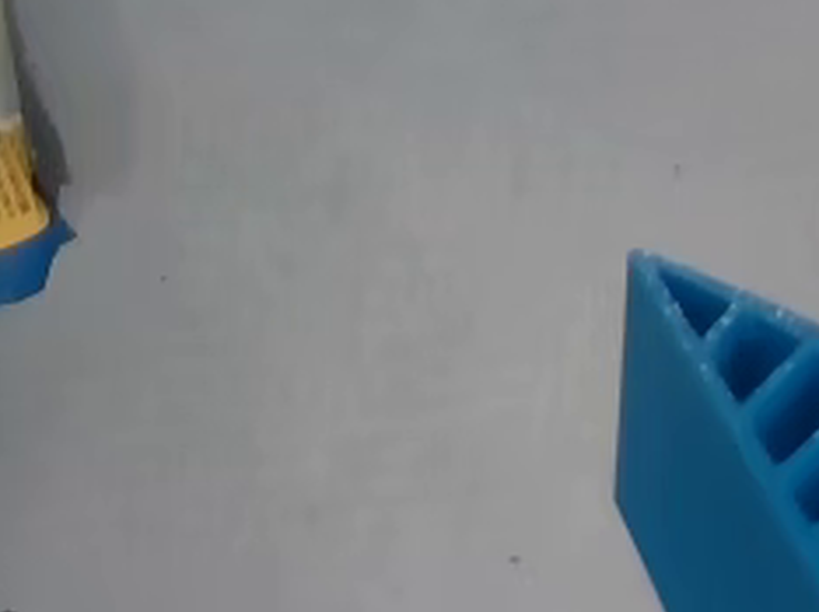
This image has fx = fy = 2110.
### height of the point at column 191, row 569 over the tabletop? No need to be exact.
approximately 0 mm

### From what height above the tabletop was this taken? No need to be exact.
approximately 348 mm

